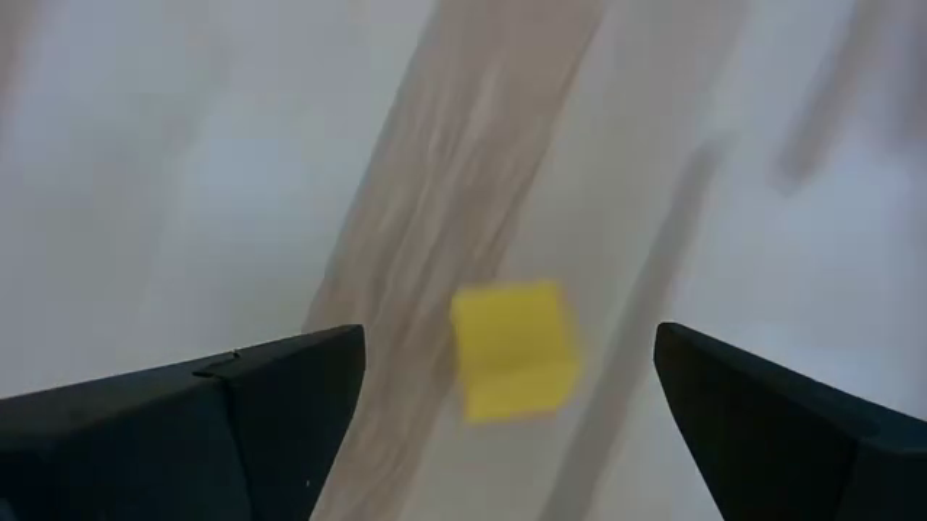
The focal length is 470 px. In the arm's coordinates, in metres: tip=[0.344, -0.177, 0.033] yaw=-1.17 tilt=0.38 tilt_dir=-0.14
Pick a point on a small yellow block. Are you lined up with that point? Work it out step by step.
Small yellow block: pixel (516, 340)
Where the gripper would land: (480, 325)
Error right in the picture: about 0.010 m
Error up in the picture: about -0.004 m
Picture right, in the arm's axes = (cos(yaw), sin(yaw)) = (cos(-1.17), sin(-1.17)) = (0.390, -0.921)
Picture up, in the arm's axes = (-sin(yaw), cos(yaw)) = (0.921, 0.390)
Move = error right * picture right + error up * picture up = 0.010 * (0.390, -0.921) + (-0.004) * (0.921, 0.390) = (0.000, -0.011) m
New position = tip + move = (0.344, -0.177) + (0.000, -0.011) = (0.344, -0.188) m
Length of the move = sqrt(0.000^2 + (-0.011)^2) = 0.011 m
Lined up (within 0.02 m)? 0.011 < 0.02, so yes
